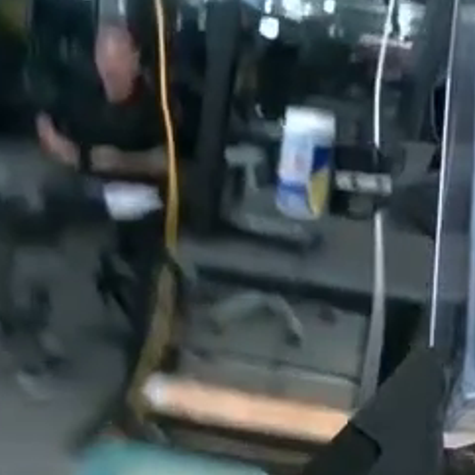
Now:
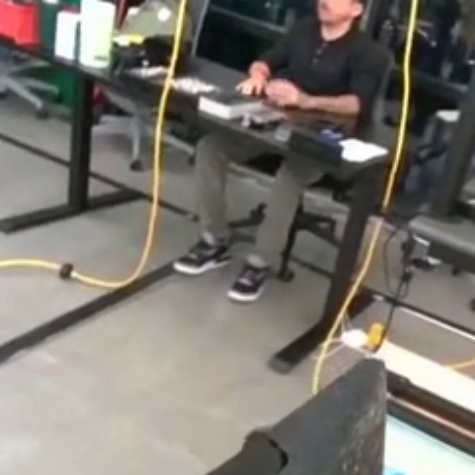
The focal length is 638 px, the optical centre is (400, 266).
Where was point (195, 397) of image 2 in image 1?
out of view
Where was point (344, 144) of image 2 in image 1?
[116, 196]
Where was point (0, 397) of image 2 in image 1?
out of view
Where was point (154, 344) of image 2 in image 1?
out of view
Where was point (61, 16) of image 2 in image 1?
out of view
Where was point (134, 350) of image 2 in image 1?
out of view
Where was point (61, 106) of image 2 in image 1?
out of view
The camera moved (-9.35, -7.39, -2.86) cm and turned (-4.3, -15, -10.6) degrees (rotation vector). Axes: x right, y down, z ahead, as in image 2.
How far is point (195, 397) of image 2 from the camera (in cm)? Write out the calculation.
Same point in image 1: out of view, so can't triangulate
Depth by eye ≈ 202.1 cm
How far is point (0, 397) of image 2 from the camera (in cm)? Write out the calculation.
Same point in image 1: out of view, so can't triangulate
Depth by eye ≈ 179.6 cm
